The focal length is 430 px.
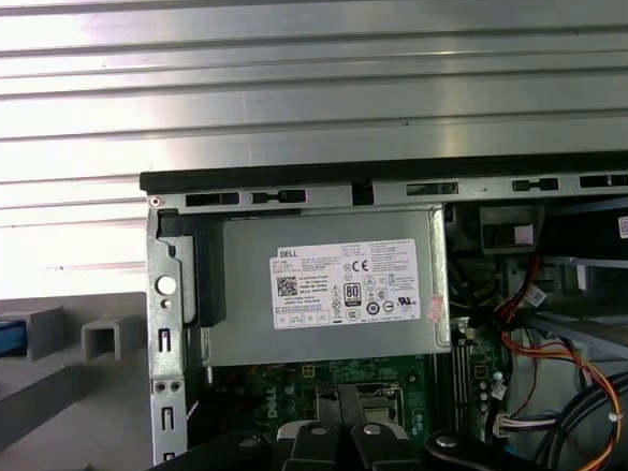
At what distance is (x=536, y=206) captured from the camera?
0.228 metres

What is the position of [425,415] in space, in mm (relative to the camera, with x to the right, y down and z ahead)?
(95, 153, 359)

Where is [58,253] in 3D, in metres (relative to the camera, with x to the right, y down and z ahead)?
(-0.229, 0.016, 0.377)

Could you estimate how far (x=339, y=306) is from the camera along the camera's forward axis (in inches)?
8.77

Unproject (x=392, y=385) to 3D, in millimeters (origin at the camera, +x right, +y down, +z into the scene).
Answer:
(66, 128, 360)

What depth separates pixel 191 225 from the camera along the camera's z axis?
0.696 ft

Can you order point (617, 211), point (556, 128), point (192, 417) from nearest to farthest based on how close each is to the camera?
point (192, 417) < point (617, 211) < point (556, 128)

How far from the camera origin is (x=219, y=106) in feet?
1.261

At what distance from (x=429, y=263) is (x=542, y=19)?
31.5cm

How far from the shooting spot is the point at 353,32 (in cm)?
38.9

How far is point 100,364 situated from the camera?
0.369m

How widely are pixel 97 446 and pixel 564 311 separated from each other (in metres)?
0.412

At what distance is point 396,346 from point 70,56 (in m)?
0.380

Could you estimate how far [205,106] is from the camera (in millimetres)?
384

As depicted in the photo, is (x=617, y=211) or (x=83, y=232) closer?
(x=617, y=211)

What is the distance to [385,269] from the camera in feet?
0.735

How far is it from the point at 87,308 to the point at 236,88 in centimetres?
23.7

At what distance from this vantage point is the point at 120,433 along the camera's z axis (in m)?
0.367

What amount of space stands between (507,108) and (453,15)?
0.101 meters

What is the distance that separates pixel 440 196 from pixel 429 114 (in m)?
0.200

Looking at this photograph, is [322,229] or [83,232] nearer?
[322,229]

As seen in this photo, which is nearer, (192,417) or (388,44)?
(192,417)

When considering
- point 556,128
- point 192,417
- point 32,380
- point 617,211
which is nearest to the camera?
point 192,417
